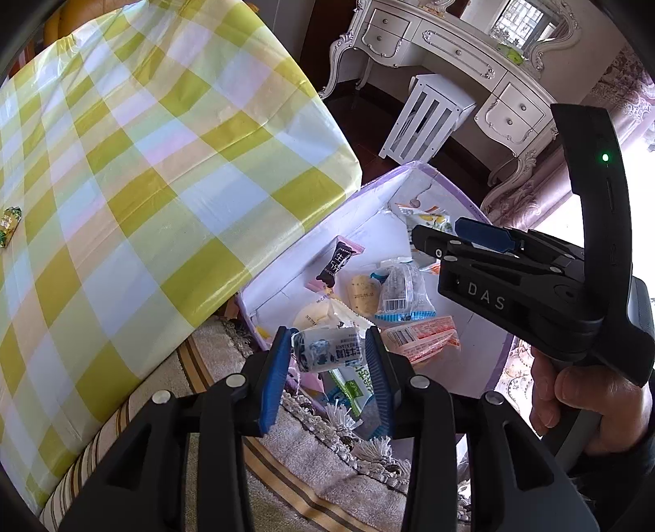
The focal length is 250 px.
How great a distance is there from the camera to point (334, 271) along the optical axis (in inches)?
12.17

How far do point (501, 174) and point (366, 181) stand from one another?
101.9 centimetres

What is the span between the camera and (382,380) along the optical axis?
3.18 inches

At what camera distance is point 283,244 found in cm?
19.0

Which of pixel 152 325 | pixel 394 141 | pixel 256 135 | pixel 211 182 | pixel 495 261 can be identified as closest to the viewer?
pixel 495 261

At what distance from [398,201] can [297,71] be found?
10.04 inches

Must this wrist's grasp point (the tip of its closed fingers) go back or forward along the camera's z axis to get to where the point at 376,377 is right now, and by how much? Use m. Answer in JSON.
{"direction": "back", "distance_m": 0.041}

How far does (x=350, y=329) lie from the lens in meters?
0.115

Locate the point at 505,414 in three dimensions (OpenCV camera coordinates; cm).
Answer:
(5.5, 4.4, 5.4)

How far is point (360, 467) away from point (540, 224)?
1234 mm

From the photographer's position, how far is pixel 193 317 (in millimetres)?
149

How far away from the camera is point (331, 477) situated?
0.097m

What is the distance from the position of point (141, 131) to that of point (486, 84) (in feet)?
4.021

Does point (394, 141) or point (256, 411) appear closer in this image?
point (256, 411)

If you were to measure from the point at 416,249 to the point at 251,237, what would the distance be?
0.395 feet

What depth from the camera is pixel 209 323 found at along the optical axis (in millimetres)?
182

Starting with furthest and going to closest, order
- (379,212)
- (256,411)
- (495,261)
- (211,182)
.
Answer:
(379,212) → (211,182) → (495,261) → (256,411)

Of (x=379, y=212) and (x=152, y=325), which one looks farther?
(x=379, y=212)

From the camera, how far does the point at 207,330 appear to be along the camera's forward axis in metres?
0.173

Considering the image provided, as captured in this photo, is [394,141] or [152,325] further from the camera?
[394,141]

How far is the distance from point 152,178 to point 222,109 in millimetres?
111

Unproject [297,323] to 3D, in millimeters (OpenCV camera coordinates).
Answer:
(-34, 55, 264)

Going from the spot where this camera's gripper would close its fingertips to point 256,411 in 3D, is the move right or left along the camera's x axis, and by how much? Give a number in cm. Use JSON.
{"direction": "left", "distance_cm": 2.2}

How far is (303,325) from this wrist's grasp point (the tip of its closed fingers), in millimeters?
133

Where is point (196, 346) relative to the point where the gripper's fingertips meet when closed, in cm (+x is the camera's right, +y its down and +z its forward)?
(-9.2, 1.7, 2.3)

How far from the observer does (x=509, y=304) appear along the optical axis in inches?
3.24

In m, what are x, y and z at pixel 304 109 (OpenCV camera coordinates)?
(-0.024, -0.162, 0.213)
